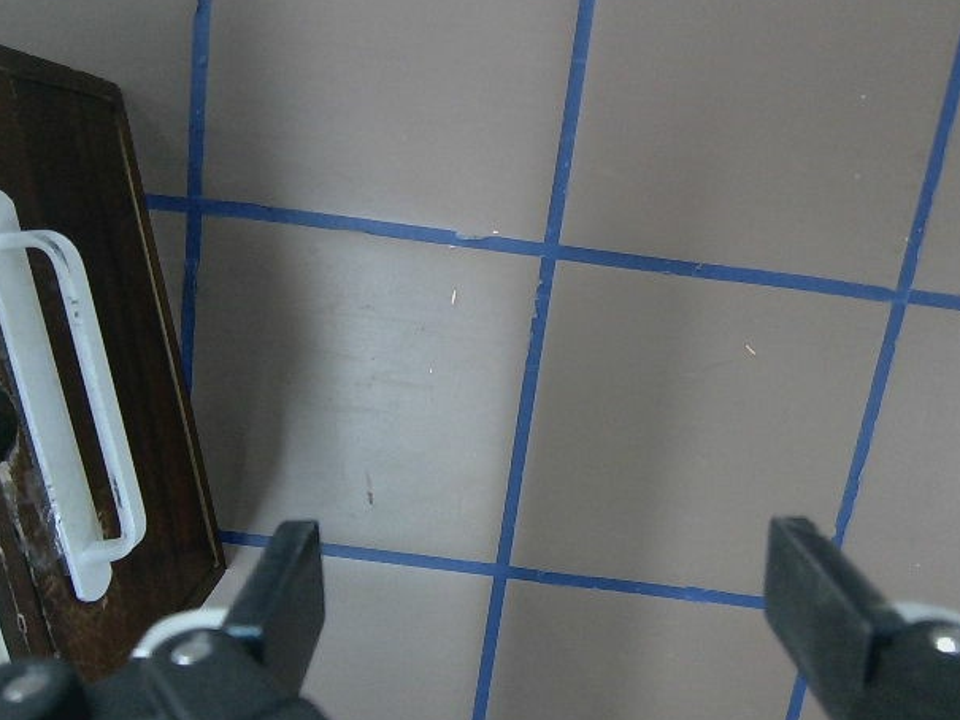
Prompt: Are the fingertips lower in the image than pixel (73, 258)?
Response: Yes

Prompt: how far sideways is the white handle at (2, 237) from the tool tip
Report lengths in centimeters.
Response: Left: 24 cm

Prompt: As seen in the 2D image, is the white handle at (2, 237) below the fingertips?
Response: No

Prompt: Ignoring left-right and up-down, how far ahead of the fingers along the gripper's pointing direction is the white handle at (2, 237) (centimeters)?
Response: 19 cm

